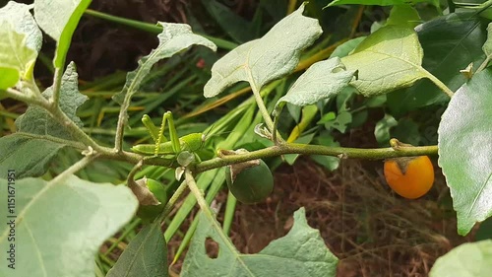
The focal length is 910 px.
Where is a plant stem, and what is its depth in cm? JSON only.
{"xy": [315, 151], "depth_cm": 42.8}
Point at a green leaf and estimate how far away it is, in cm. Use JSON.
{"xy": [265, 54], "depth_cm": 46.2}
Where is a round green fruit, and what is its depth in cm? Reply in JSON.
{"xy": [250, 181], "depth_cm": 45.3}
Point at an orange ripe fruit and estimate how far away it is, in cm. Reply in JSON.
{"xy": [409, 175], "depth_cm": 51.2}
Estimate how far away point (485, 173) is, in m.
0.384
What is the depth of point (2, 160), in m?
0.442
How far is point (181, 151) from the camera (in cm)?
43.2
